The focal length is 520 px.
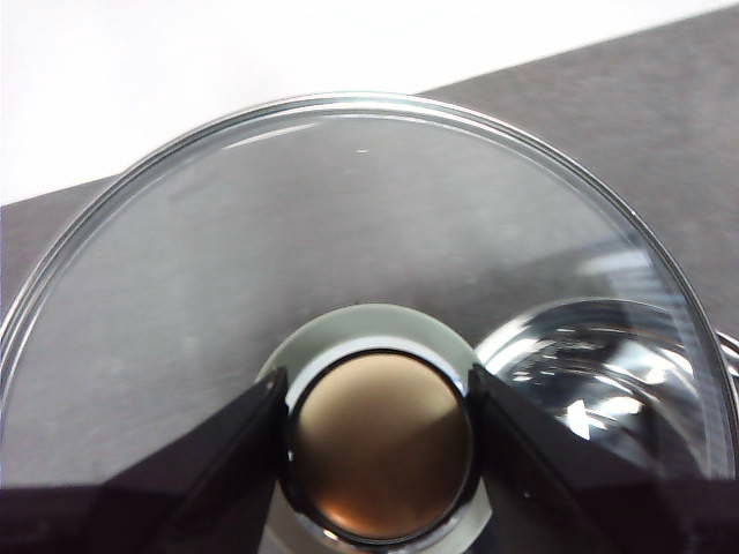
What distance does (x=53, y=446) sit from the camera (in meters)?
0.44

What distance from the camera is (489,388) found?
0.372ft

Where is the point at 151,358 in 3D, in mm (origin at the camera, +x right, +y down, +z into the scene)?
(-207, 74, 483)

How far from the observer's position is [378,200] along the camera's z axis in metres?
0.55

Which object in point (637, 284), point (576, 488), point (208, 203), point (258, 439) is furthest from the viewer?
point (208, 203)

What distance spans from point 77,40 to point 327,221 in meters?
0.35

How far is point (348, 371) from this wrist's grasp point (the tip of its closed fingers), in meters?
0.03

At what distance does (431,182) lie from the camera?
1.820 feet

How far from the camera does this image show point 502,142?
17.8cm

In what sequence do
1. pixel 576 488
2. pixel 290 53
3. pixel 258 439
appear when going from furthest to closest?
pixel 290 53
pixel 258 439
pixel 576 488

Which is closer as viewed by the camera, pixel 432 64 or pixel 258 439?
pixel 258 439

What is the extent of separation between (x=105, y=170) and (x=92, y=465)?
28.8 cm

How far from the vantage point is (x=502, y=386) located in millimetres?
115

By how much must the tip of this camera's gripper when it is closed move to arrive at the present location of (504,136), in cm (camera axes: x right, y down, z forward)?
(4.2, -7.4, 4.4)

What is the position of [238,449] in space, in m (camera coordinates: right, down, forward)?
(-0.024, 0.030, 0.091)

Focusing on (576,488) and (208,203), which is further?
(208,203)

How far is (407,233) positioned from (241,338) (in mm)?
195

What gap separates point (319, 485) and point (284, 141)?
49.9cm

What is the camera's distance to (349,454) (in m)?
0.10

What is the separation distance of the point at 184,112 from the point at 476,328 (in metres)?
0.38

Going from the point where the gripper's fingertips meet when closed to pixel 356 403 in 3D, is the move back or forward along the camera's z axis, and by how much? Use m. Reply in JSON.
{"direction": "back", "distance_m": 0.026}

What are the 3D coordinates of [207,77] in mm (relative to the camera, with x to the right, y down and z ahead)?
(-184, -216, 568)

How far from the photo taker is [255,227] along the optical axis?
1.753ft

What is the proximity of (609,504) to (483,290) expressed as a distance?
18.19 inches

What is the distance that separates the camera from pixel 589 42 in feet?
2.04

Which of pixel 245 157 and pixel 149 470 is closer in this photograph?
pixel 149 470

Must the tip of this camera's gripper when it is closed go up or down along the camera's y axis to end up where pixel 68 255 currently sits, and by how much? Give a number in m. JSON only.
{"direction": "up", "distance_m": 0.033}
